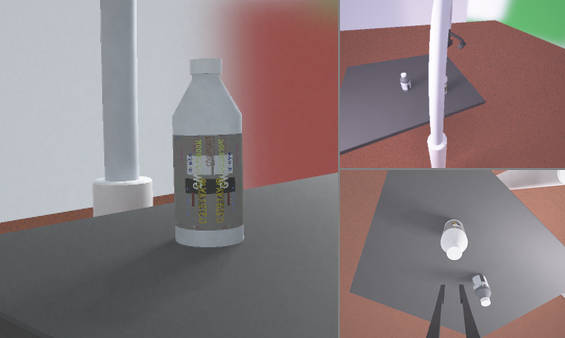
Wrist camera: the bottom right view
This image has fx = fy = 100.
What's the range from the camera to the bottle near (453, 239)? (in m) 0.220
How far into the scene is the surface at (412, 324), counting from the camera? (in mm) 2286
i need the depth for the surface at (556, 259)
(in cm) 41.0
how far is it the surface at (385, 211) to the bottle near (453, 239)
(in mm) 255
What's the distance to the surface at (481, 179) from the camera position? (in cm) 28.2
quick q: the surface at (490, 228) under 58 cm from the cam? Yes
